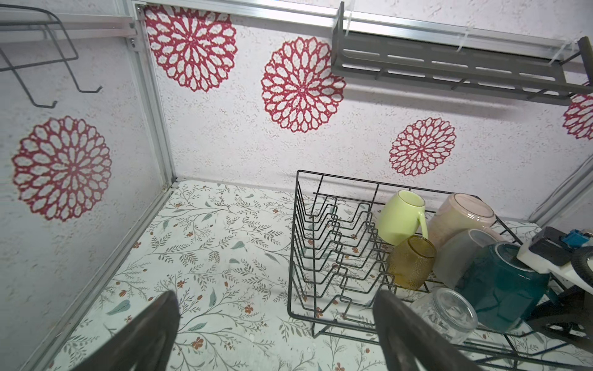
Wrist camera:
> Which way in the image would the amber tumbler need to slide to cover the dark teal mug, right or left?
Right.
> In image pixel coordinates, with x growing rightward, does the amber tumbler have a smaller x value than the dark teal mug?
Yes.
